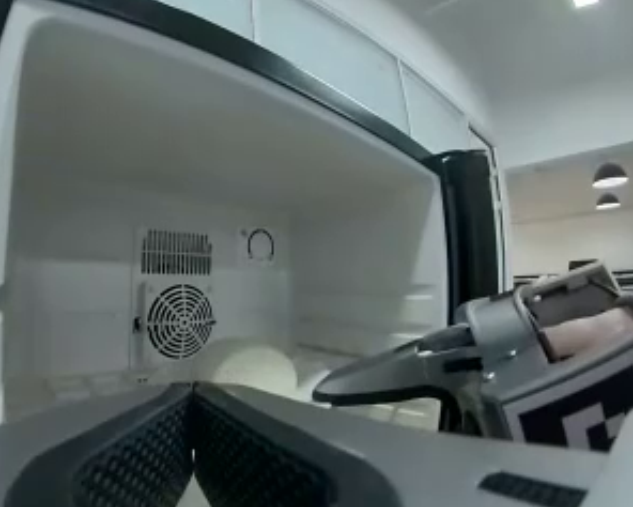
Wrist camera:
Which is closer to the camera if you compare the fan grille @ (176, 321) and point (48, 219)?
(1) point (48, 219)
(2) the fan grille @ (176, 321)
=> (1) point (48, 219)
For this image, is the camera closer to point (127, 225) or not, when compared with point (229, 225)?
(1) Yes
(2) No
=> (1) Yes
camera to point (229, 287) distance pls
(1) 0.374 m
(2) 0.680 m
=> (1) 0.374 m
I wonder if point (309, 3) is further away from the camera than point (184, 1).
(1) Yes
(2) No
=> (1) Yes
